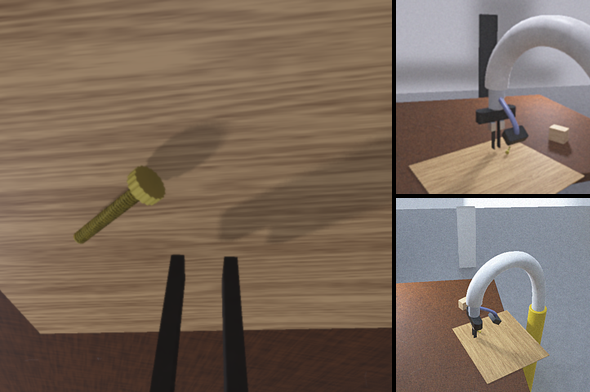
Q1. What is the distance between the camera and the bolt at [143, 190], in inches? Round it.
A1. Around 3in.

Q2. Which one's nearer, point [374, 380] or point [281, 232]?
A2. Point [281, 232], it seems.

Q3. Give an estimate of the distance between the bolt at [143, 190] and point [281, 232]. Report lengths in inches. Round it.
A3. roughly 2in

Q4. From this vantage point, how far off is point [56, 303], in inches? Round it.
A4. That's 6in.

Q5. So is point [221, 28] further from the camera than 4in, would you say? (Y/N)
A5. N

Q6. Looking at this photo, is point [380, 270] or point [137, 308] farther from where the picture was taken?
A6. The farther one is point [137, 308].

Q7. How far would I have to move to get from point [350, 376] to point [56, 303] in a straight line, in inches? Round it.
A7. My estimate is 7in.

